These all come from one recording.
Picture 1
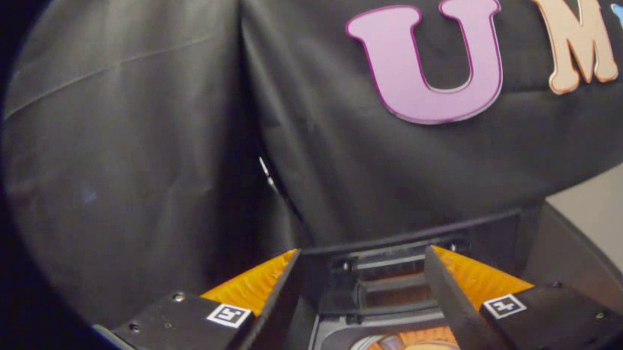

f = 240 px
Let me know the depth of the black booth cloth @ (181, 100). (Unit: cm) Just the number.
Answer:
36.5
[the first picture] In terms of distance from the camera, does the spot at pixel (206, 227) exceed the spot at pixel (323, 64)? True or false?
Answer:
false
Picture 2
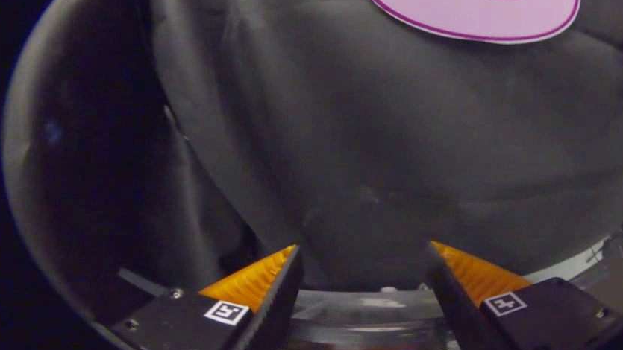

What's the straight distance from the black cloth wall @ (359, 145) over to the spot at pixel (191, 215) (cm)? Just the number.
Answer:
25.9
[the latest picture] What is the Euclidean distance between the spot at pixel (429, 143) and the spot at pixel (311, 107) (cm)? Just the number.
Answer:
16.7
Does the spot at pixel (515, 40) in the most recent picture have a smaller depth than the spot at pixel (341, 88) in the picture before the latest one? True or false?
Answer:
true
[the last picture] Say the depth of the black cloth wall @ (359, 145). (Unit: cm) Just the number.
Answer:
33.0
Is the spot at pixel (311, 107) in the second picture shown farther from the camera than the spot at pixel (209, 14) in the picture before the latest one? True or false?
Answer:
false
